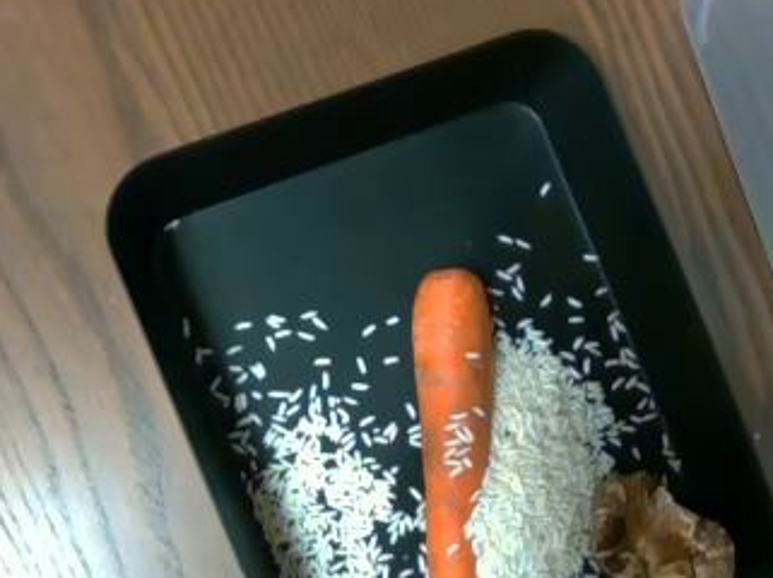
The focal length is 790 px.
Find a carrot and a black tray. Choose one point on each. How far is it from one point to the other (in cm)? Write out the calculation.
Carrot: pixel (449, 437), depth ≈ 28.7 cm
Black tray: pixel (148, 220), depth ≈ 28.9 cm
Offset across the image ≈ 13.7 cm
Depth offset = 28.9 - 28.7 = 0.2 cm
Total distance = sqrt(offset across the image^2 + depth offset^2) = sqrt(13.7^2 + 0.2^2) = 13.7 cm
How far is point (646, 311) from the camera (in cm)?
31.1
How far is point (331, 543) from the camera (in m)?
0.301
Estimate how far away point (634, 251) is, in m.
0.304
